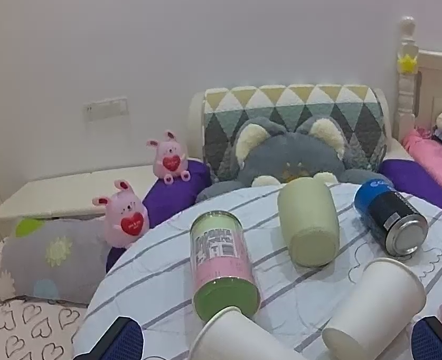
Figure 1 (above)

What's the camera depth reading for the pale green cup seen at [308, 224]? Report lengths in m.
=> Looks like 0.357 m.
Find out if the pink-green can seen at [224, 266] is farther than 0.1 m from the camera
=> yes
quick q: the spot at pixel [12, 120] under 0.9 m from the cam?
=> no
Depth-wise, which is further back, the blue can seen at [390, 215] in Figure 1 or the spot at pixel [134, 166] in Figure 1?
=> The spot at pixel [134, 166] in Figure 1 is farther.
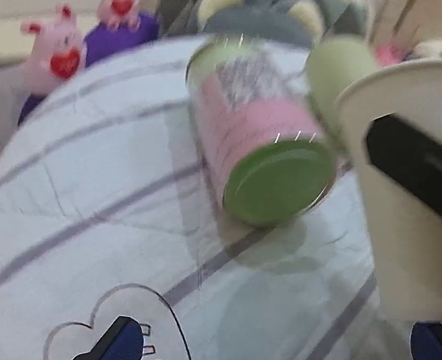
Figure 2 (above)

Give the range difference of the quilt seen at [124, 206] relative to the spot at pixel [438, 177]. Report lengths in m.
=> 0.099 m more distance.
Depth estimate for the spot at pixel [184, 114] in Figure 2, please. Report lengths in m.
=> 0.247 m or so.
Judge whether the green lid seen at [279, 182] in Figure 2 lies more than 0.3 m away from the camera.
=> no
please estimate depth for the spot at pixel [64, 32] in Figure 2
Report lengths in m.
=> I'd say 0.436 m.
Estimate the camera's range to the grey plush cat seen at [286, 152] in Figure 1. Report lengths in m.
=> That's 0.995 m.
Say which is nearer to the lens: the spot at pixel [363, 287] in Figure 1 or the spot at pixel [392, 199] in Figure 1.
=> I'd say the spot at pixel [363, 287] in Figure 1.
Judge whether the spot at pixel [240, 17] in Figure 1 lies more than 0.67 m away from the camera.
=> yes
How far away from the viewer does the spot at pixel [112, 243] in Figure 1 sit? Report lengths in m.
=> Approximately 0.699 m.
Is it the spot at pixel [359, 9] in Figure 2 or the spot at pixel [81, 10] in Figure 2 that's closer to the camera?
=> The spot at pixel [359, 9] in Figure 2 is closer.
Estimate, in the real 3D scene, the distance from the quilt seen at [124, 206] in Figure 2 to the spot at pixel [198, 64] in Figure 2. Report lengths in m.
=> Best guess: 0.111 m.
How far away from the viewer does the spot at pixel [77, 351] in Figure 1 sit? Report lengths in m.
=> Roughly 0.289 m from the viewpoint.
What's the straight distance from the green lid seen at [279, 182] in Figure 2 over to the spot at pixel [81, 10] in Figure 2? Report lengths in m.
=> Best guess: 1.271 m.
